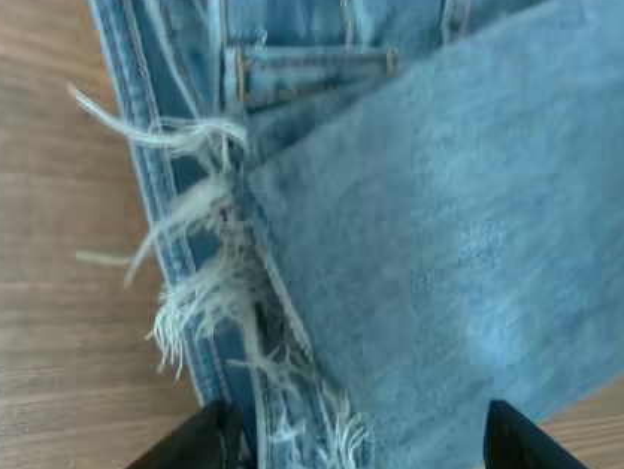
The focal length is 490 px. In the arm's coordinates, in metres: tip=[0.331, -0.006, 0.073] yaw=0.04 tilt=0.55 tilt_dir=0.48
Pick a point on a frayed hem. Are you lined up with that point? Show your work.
Frayed hem: pixel (236, 303)
Where the gripper would land: (258, 315)
Gap right in the picture ~ -0.007 m
Gap up in the picture ~ 0.004 m
Picture right, in the arm's axes = (cos(yaw), sin(yaw)) = (cos(0.04), sin(0.04)) = (0.999, 0.040)
Picture up, in the arm's axes = (-sin(yaw), cos(yaw)) = (-0.040, 0.999)
Move = gap right * picture right + gap up * picture up = -0.007 * (0.999, 0.040) + 0.004 * (-0.040, 0.999) = (-0.007, 0.004) m
New position = tip + move = (0.331, -0.006) + (-0.007, 0.004) = (0.324, -0.002) m
Distance to move = sqrt((-0.007)**2 + 0.004**2) = 0.008 m
Lined up (within 0.02 m)? 0.008 < 0.02, so yes
